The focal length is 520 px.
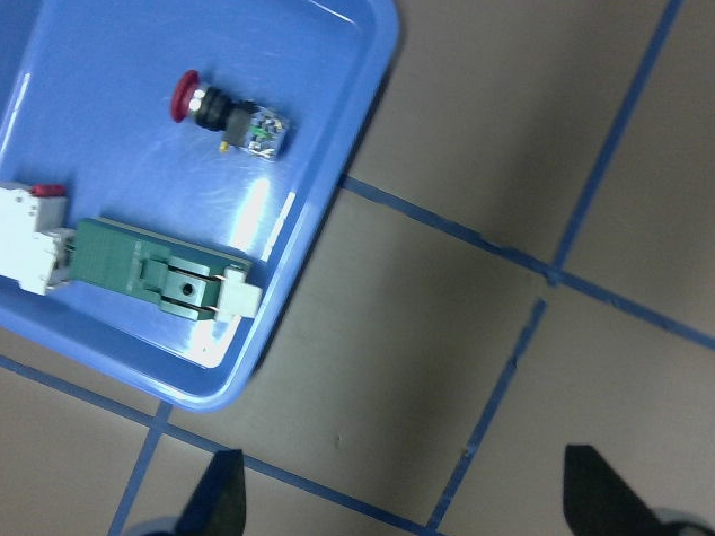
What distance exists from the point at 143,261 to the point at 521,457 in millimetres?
334

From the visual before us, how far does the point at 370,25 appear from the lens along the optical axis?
14.12 inches

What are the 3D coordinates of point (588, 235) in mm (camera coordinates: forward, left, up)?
(401, -177, 25)

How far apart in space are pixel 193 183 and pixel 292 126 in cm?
8.6

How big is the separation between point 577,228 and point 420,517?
26.9 cm

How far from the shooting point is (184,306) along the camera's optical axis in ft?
1.19

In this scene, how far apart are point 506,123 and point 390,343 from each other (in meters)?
0.19

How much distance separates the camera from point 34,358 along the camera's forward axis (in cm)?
41.5

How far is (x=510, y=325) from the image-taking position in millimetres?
412

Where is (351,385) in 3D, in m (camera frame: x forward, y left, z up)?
(0.420, 0.005, -0.094)

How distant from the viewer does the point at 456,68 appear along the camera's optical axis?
381mm

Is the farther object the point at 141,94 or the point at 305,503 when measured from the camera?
the point at 305,503

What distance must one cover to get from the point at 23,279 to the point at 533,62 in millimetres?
397

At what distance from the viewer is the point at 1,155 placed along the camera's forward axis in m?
0.39

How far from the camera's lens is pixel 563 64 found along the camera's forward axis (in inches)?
14.99

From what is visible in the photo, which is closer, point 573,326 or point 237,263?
point 237,263

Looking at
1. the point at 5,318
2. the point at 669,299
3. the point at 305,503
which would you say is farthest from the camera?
the point at 305,503

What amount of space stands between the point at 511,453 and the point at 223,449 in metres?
0.24

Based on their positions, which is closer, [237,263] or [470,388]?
[237,263]

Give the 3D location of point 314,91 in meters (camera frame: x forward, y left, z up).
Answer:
(0.383, 0.032, 0.129)

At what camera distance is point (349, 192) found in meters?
0.40

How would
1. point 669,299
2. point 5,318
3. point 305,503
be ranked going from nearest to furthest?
point 5,318 < point 669,299 < point 305,503

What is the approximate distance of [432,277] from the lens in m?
0.41
